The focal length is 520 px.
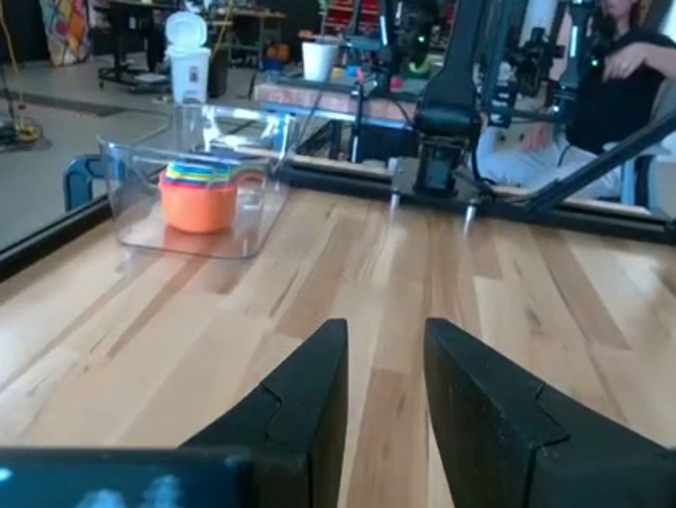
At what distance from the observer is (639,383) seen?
0.406m

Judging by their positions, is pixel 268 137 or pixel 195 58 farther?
pixel 195 58

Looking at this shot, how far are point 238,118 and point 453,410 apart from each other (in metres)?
0.664

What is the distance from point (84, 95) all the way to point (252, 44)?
1.621 m

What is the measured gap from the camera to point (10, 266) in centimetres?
45.0

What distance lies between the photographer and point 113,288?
45.3cm

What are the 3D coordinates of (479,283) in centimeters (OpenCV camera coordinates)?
(14.6, 3.1, 53.6)

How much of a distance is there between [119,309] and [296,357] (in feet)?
1.255

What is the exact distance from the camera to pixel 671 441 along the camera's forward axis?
13.67 inches

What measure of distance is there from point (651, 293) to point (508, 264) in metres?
0.154

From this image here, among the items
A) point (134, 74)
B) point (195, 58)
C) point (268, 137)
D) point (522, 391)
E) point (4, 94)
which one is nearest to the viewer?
point (522, 391)

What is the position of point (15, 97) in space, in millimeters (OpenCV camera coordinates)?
(-2708, -1314, 4354)

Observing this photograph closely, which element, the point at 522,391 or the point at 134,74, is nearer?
the point at 522,391

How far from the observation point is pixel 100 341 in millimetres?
383

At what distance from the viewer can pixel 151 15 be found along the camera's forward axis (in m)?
4.594

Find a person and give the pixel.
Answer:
(625, 71)

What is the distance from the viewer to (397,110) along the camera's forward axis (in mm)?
1714

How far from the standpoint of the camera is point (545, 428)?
63mm

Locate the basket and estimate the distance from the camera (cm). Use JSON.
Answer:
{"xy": [193, 184], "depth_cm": 53.8}
